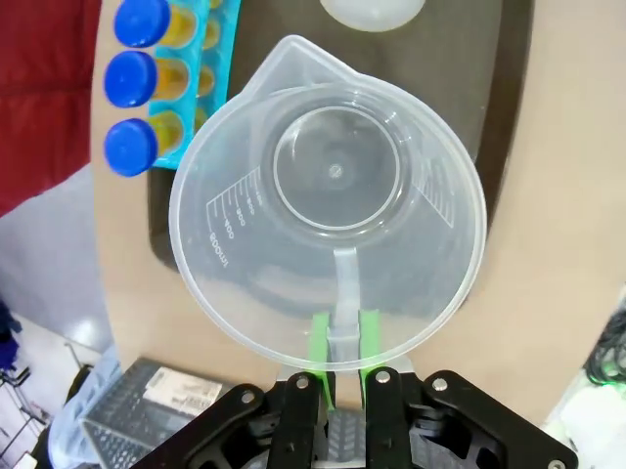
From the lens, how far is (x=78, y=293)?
63.96 inches

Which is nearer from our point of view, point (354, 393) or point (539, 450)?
point (539, 450)

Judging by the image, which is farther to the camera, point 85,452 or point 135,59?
point 85,452

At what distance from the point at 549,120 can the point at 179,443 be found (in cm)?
32.8

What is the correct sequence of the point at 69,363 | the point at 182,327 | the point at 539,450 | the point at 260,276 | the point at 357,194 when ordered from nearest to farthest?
the point at 539,450 → the point at 260,276 → the point at 357,194 → the point at 182,327 → the point at 69,363

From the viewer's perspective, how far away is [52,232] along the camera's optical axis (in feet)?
4.910

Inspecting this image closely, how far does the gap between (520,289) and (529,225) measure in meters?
0.068

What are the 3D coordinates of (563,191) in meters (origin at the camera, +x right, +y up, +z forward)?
(0.226, 0.044, 0.266)

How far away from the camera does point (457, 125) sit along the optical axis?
0.257 m

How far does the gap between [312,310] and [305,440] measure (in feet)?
0.221

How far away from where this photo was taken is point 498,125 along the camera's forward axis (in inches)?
9.43

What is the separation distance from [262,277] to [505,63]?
9.45 inches

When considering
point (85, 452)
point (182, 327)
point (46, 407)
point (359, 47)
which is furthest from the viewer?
point (46, 407)

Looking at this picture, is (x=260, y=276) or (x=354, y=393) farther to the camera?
(x=354, y=393)

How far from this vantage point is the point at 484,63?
9.22 inches

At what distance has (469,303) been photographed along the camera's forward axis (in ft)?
1.050

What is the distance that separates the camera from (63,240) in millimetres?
1505

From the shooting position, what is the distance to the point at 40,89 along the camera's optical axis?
28.1 cm

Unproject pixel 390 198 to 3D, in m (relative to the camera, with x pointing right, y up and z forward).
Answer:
(0.041, 0.023, 0.191)

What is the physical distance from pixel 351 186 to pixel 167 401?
318 mm

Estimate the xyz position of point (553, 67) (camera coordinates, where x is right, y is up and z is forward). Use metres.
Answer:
(0.201, 0.146, 0.228)

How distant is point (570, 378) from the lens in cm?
34.5

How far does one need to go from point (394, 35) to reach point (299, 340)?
0.766 feet
